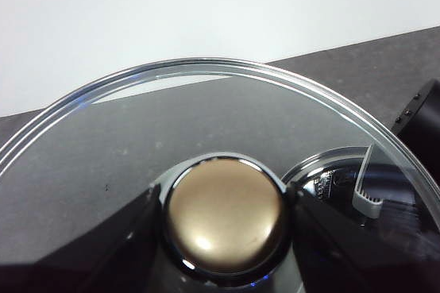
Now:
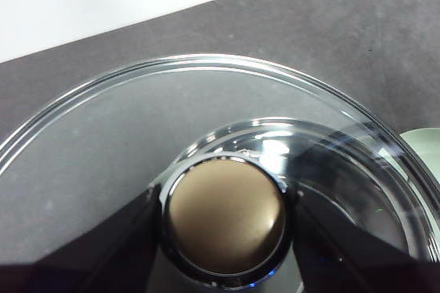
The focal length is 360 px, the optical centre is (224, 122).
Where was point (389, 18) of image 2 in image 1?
out of view
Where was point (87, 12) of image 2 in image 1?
[220, 53]
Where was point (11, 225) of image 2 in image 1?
hidden
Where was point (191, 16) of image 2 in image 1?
[304, 62]
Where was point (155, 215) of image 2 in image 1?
on the gripper
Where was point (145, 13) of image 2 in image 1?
[265, 57]
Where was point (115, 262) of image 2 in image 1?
on the gripper
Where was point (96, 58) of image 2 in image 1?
[221, 90]
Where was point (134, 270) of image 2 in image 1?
on the gripper
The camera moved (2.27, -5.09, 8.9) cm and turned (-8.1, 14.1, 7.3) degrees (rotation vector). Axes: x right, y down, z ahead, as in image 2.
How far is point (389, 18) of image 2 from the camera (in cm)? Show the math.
In image 1: out of view, so can't triangulate
Depth by eye ~ 73.1 cm
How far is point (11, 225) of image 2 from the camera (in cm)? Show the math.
In image 1: hidden, so can't triangulate
Depth by eye ~ 44.9 cm
